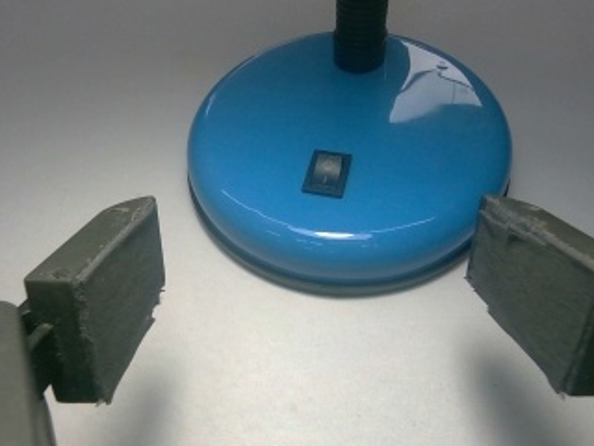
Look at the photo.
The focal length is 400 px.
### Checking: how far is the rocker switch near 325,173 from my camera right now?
154 mm.

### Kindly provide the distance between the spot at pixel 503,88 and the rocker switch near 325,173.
127 mm.

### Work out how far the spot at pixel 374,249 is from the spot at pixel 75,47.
245 mm.

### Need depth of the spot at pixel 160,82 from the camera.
235 mm.

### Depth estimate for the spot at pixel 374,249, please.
142 mm.

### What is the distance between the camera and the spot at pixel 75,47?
261 mm.

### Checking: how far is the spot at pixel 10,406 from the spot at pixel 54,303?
20 mm.

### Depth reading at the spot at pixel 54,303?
65 mm.

